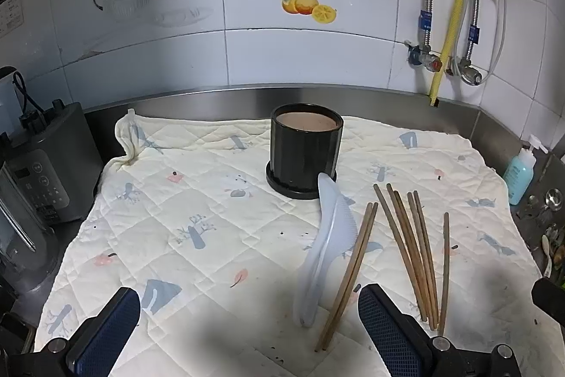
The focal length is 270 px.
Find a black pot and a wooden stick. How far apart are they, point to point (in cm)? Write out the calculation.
Black pot: at (306, 132), depth ≈ 32.0 cm
Wooden stick: at (381, 197), depth ≈ 38.1 cm
Gap across the image ≈ 15.5 cm
Depth gap = 38.1 - 32.0 = 6.1 cm
Straight-line distance = √(gap across the image² + depth gap²) = √(15.5² + 6.1²) = 16.7 cm
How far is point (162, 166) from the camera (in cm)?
46.3
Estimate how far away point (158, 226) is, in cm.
35.6
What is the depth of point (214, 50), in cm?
40.9
